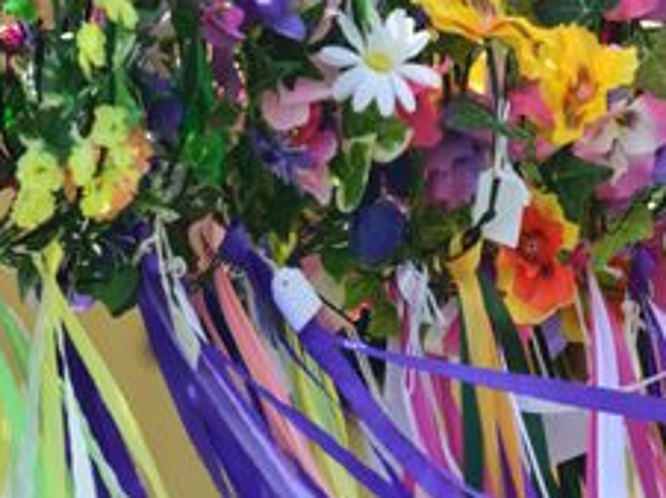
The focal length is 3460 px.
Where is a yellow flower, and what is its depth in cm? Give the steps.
Position in the image: (576, 78)
Edge pixels: (561, 142), (584, 30)
Size in the image = sqrt((584 - 561)**2 + (142 - 30)**2) = 114 px
Physical size ~ 3.5 cm
Depth = focal length * physical size / size in the image = 3460 * 3.5 / 114 = 106.2 cm
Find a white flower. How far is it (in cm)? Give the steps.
Position in the image: (378, 63)
Edge pixels: (322, 63), (431, 69)
Size in the image = sqrt((431 - 322)**2 + (69 - 63)**2) = 109 px
Physical size ~ 3.3 cm
Depth = focal length * physical size / size in the image = 3460 * 3.3 / 109 = 104.8 cm
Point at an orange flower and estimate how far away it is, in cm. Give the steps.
Position in the image: (537, 263)
Edge pixels: (526, 325), (549, 198)
Size in the image = sqrt((549 - 526)**2 + (325 - 198)**2) = 129 px
Physical size ~ 4.0 cm
Depth = focal length * physical size / size in the image = 3460 * 4.0 / 129 = 107.3 cm
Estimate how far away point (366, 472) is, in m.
1.05
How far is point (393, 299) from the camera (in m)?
1.10
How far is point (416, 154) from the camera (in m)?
1.06
